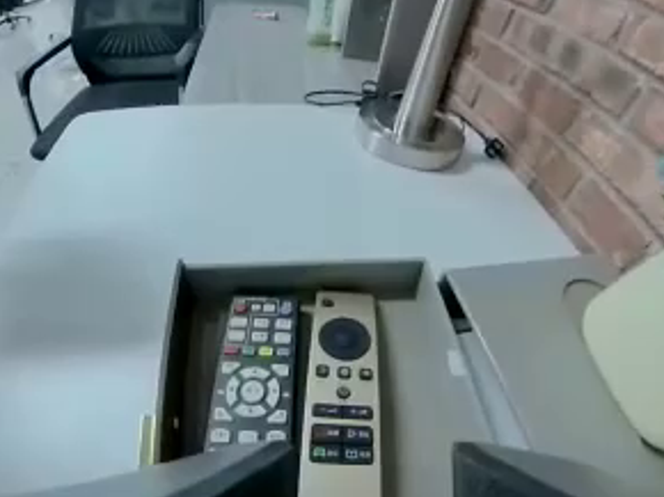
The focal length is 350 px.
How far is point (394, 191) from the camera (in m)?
0.378
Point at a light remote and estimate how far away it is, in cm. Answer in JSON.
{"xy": [342, 431], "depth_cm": 18.0}
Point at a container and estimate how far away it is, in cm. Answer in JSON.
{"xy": [298, 271], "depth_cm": 23.7}
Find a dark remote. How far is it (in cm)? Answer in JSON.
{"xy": [248, 376], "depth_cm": 19.1}
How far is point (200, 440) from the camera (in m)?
0.178
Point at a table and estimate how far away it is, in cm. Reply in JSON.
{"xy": [88, 223], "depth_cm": 26.4}
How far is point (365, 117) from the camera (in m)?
0.426
